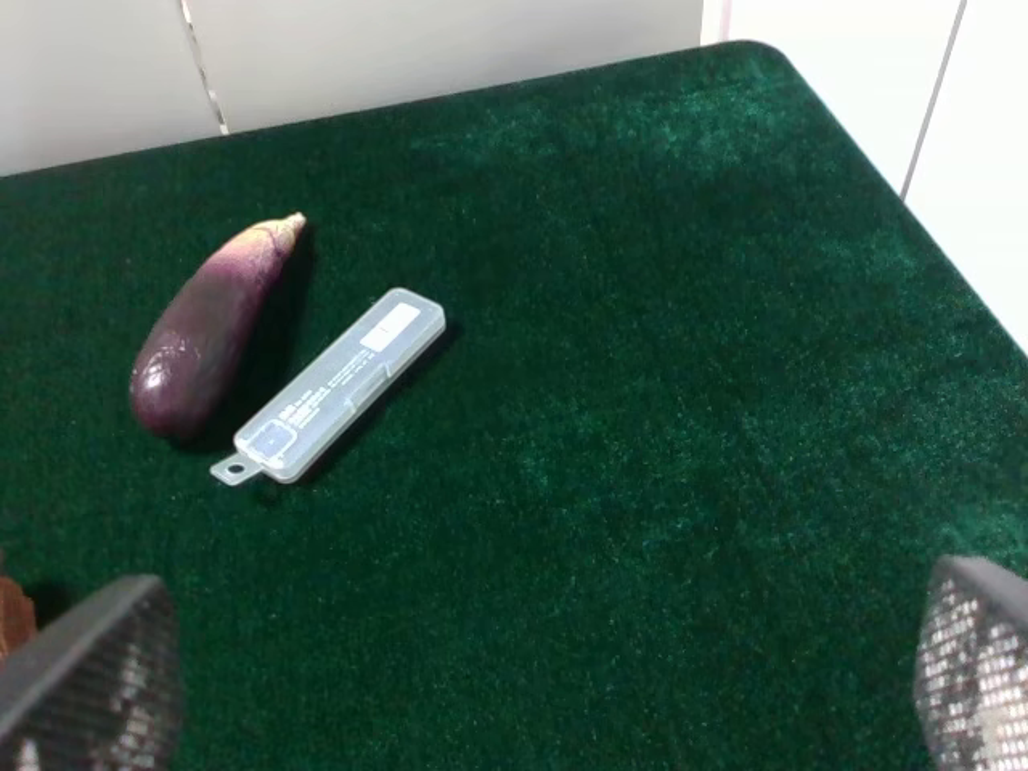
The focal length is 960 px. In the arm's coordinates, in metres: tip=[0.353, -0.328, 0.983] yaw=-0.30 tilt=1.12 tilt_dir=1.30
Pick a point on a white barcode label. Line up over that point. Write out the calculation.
White barcode label: pixel (397, 320)
Spot straight below the gripper: below the picture
Offset right in the picture ≈ -0.079 m
Offset up in the picture ≈ 0.307 m
Picture right, in the arm's axes = (cos(yaw), sin(yaw)) = (cos(-0.30), sin(-0.30)) = (0.955, -0.296)
Picture up, in the arm's axes = (-sin(yaw), cos(yaw)) = (0.296, 0.955)
Move = offset right × picture right + offset up × picture up = -0.079 × (0.955, -0.296) + 0.307 × (0.296, 0.955) = (0.015, 0.317) m
Goal = tip + move = (0.353, -0.328) + (0.015, 0.317) = (0.368, -0.011) m
Distance to move = √(0.015² + 0.317²) = 0.317 m
Lined up before the move (within 0.02 m)? 0.317 ≥ 0.02, so no
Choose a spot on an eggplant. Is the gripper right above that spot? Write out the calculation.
Eggplant: pixel (187, 362)
Spot straight below the gripper: below the picture
Offset right in the picture ≈ -0.173 m
Offset up in the picture ≈ 0.263 m
Picture right, in the arm's axes = (cos(yaw), sin(yaw)) = (cos(-0.30), sin(-0.30)) = (0.955, -0.296)
Picture up, in the arm's axes = (-sin(yaw), cos(yaw)) = (0.296, 0.955)
Move = offset right × picture right + offset up × picture up = -0.173 × (0.955, -0.296) + 0.263 × (0.296, 0.955) = (-0.087, 0.302) m
Goal = tip + move = (0.353, -0.328) + (-0.087, 0.302) = (0.266, -0.026) m
Distance to move = √((-0.087)² + 0.302²) = 0.314 m
Lined up (within 0.02 m)? 0.314 ≥ 0.02, so no
